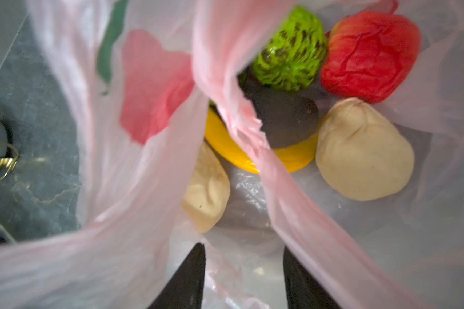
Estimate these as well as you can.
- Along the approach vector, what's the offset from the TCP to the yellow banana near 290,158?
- roughly 9.2cm
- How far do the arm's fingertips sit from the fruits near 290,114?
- roughly 11.5cm
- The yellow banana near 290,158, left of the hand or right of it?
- right
